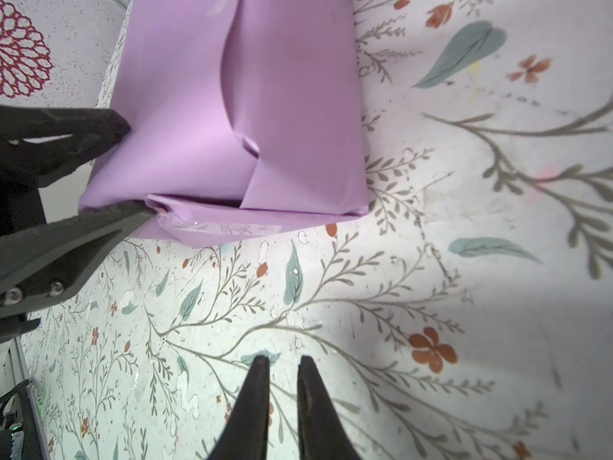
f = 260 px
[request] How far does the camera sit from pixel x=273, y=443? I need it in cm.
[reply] Depth: 12.5 cm.
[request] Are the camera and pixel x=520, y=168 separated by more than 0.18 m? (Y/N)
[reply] N.
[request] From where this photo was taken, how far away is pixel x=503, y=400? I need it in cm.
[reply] Looks like 8.7 cm.
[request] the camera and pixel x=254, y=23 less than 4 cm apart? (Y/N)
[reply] N.
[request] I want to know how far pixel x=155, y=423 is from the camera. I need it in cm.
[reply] Approximately 17.6 cm.
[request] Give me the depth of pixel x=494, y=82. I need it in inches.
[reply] It's 4.2 in away.
